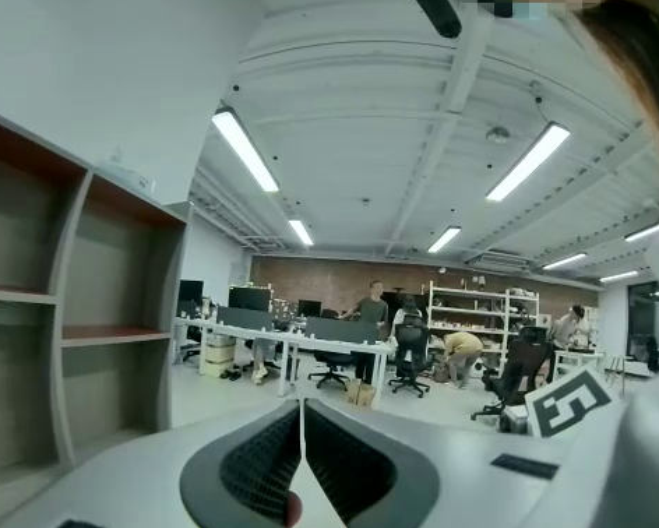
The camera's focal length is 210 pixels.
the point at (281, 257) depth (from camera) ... 192.5 in.
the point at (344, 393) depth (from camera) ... 99.1 in.
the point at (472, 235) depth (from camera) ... 159.1 in.
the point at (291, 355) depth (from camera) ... 116.9 in.
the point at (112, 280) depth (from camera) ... 12.8 in.
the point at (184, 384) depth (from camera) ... 73.0 in.
